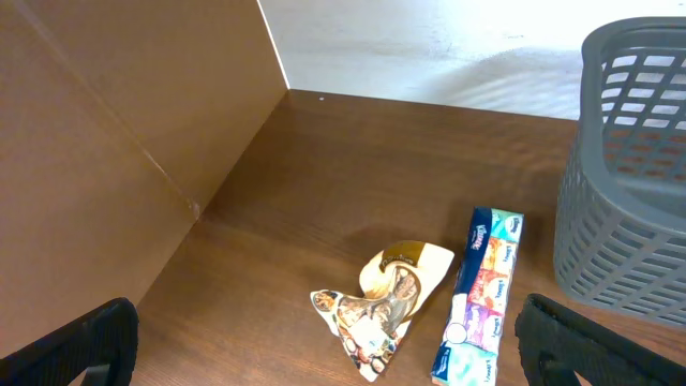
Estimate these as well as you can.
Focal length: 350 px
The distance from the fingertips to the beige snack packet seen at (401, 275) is 17.4 inches.
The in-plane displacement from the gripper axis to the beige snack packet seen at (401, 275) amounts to 3.4 inches right and 10.5 inches down.
